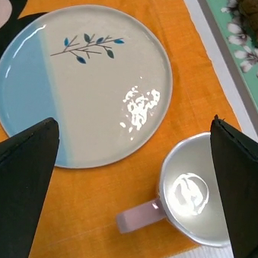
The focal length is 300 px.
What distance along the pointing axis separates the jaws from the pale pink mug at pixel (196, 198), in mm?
29 mm
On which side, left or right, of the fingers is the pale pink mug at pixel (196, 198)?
right
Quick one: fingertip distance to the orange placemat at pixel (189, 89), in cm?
21.9 cm
